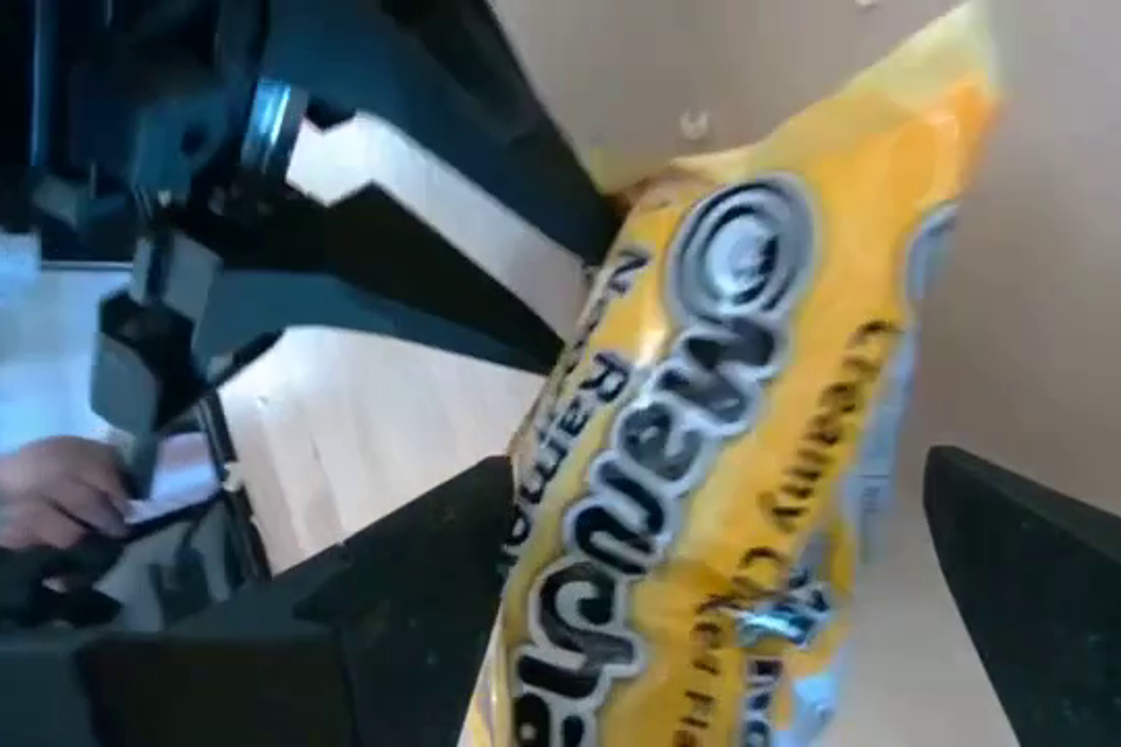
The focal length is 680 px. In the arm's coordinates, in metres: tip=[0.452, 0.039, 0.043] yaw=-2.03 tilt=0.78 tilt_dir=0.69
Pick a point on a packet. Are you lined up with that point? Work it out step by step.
Packet: at (742, 395)
Going straight down, the gripper lands at: (722, 489)
Error right in the image ≈ 0.012 m
Error up in the image ≈ 0.017 m
Image right, in the arm's axes = (cos(yaw), sin(yaw)) = (cos(-2.03), sin(-2.03)) = (-0.443, -0.896)
Image up, in the arm's axes = (-sin(yaw), cos(yaw)) = (0.896, -0.443)
Move = error right * image right + error up * image up = 0.012 * (-0.443, -0.896) + 0.017 * (0.896, -0.443) = (0.010, -0.018) m
Goal = tip + move = (0.452, 0.039) + (0.010, -0.018) = (0.462, 0.021) m
Distance to move = sqrt(0.010^2 + (-0.018)^2) = 0.021 m
Lined up (within 0.02 m)? 0.021 >= 0.02, so no
